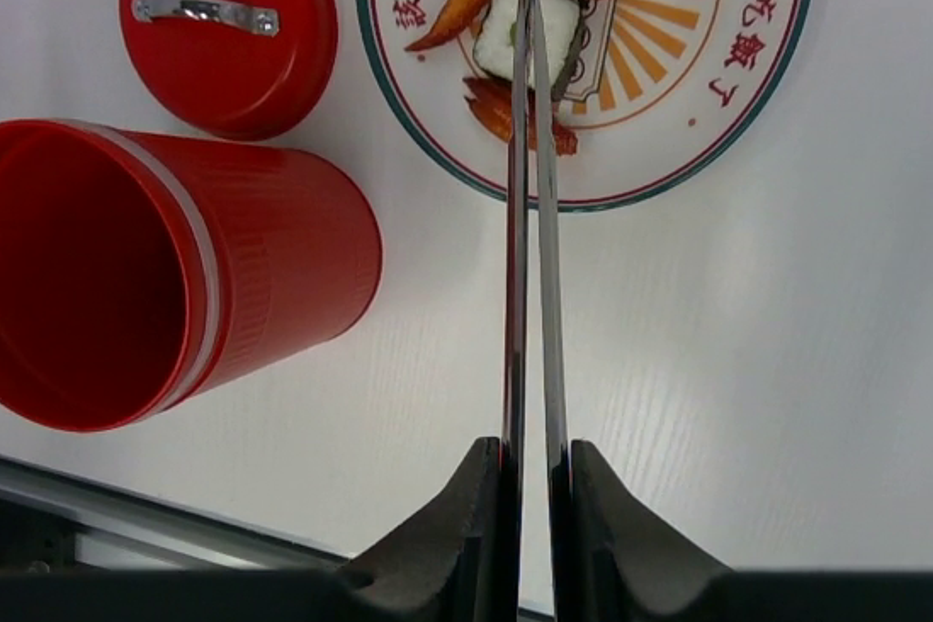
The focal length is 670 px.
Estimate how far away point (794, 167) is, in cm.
30.9
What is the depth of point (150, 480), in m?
0.418
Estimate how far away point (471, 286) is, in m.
0.351
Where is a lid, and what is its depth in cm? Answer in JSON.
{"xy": [230, 34], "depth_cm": 31.4}
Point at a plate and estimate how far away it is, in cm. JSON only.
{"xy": [684, 60], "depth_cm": 30.1}
